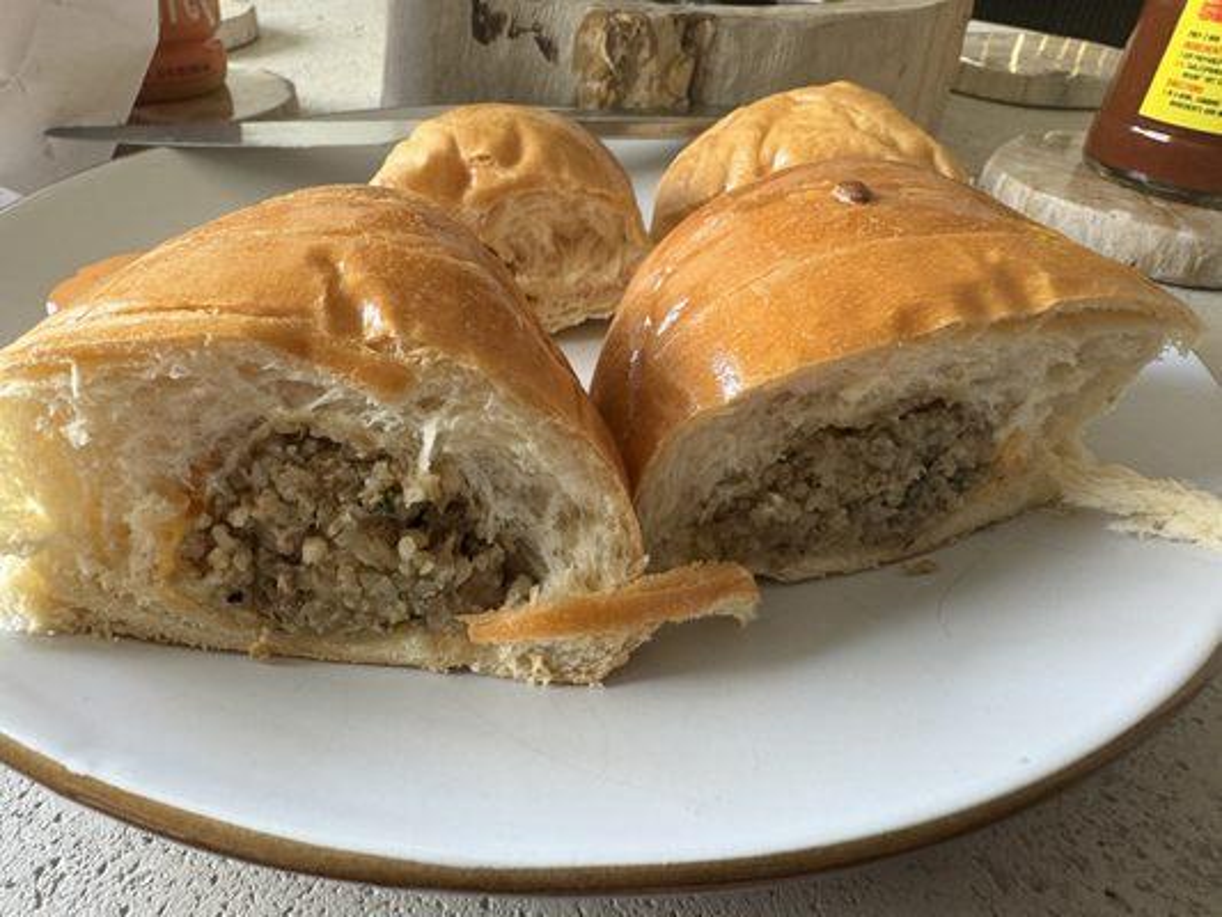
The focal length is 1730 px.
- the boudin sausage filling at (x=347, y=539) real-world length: 4.7 cm
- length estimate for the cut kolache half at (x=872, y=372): 9.2 cm
